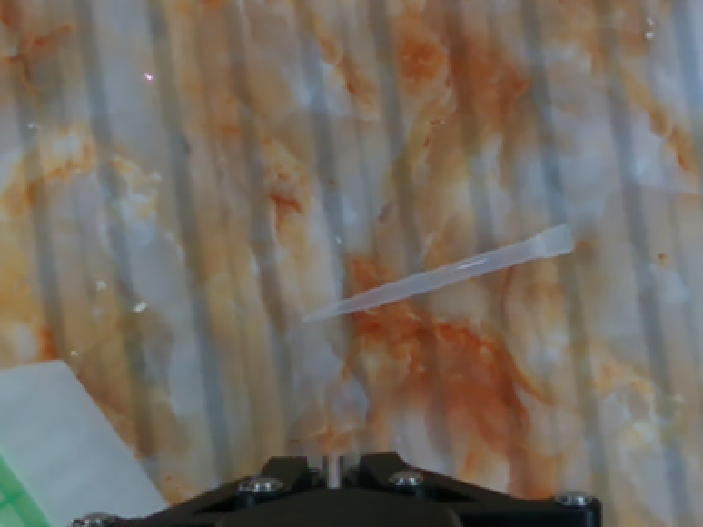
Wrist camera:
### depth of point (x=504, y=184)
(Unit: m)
0.449 m.

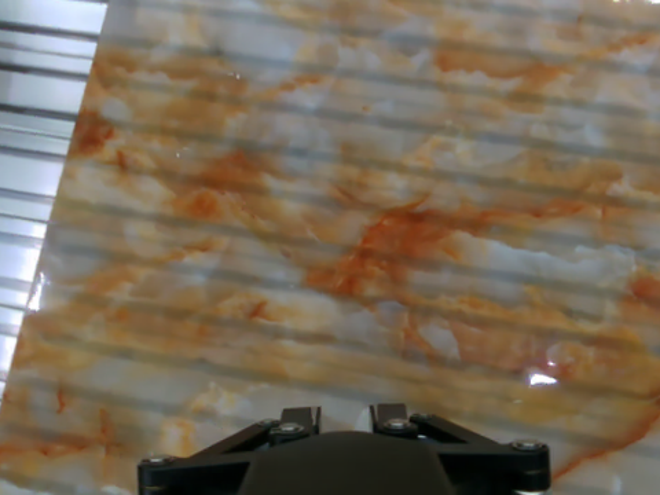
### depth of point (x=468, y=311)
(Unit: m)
0.524 m.

